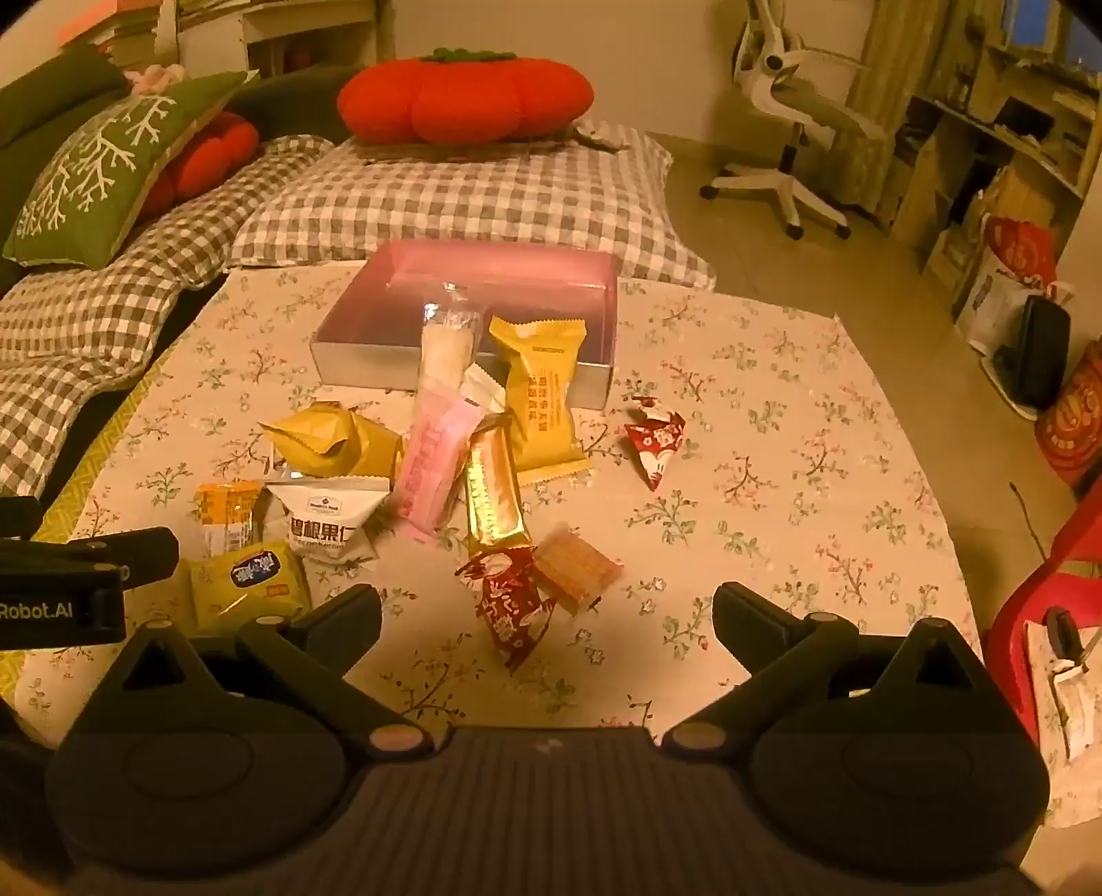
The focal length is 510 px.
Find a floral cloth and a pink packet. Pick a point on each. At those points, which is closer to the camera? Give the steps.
Floral cloth: at (793, 489), depth ≈ 37.8 cm
Pink packet: at (445, 421), depth ≈ 31.0 cm
Comparison: 31.0 < 37.8
Closer: pink packet
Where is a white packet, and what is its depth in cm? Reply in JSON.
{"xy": [330, 511], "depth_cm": 27.4}
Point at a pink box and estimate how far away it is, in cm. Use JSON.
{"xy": [510, 293], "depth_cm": 51.8}
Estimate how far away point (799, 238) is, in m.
1.492
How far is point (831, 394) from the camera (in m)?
0.461
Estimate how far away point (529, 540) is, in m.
0.320
